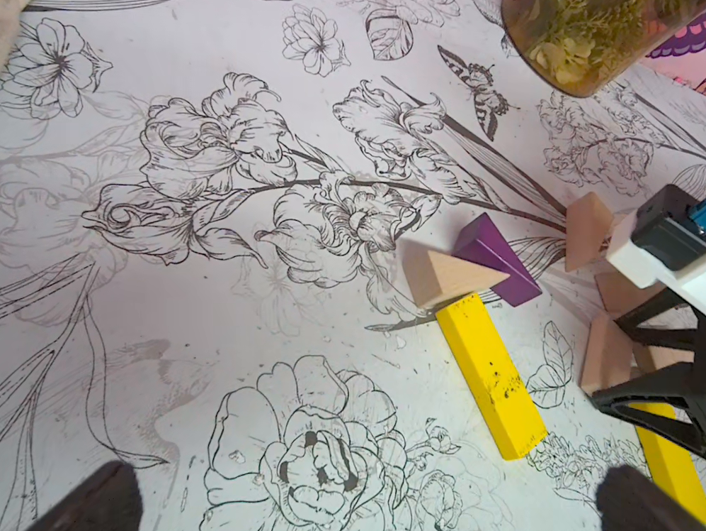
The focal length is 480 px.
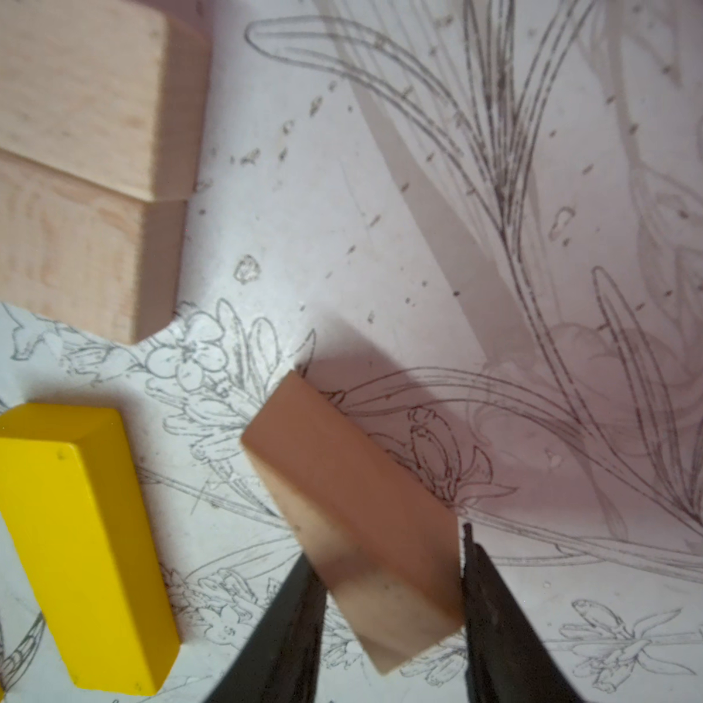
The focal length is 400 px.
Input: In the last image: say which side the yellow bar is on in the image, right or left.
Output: Left.
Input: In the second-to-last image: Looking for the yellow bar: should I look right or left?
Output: Right.
